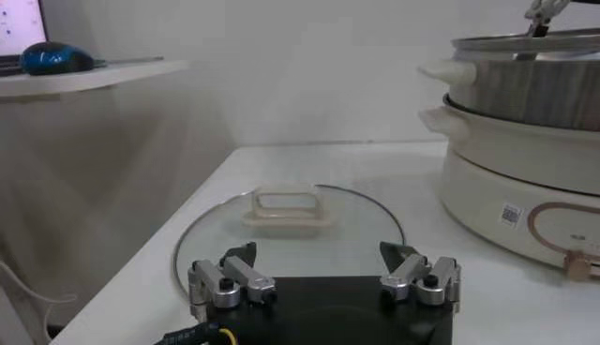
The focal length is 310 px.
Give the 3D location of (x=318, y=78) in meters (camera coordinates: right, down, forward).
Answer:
(0.033, -0.211, 0.670)

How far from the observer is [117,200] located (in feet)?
2.686

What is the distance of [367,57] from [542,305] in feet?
1.724

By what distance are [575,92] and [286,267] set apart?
307 millimetres

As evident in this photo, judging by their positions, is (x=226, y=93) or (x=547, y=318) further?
(x=226, y=93)

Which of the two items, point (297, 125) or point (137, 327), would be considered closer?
point (137, 327)

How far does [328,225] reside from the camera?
14.55 inches

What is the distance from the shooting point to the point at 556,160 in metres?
0.271

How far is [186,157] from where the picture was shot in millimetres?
763

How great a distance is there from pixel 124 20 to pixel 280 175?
1.613 ft

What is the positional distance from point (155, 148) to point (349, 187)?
515mm

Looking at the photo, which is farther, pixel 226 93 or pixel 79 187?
pixel 79 187

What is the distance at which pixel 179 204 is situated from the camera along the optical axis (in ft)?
2.650

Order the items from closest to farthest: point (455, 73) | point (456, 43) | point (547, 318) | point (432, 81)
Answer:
point (547, 318), point (455, 73), point (456, 43), point (432, 81)

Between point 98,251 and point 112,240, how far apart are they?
0.066m

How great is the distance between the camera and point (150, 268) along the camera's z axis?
1.173 ft

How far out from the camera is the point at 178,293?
318 mm

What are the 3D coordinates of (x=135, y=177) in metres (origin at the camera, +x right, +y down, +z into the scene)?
(-0.433, 0.006, 0.791)

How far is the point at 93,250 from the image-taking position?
0.890m

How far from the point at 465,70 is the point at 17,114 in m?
0.975

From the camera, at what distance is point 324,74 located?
2.185ft

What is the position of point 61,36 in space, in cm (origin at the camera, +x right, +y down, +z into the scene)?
(-54.5, -31.4, 68.8)

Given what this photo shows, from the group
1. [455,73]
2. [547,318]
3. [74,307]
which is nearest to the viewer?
[547,318]
